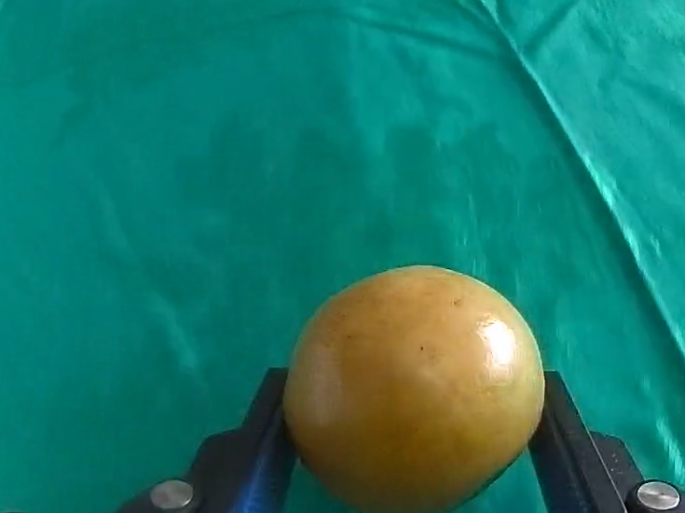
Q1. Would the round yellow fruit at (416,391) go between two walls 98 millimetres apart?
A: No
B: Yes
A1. B

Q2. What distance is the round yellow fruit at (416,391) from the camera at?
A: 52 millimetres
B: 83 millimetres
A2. B

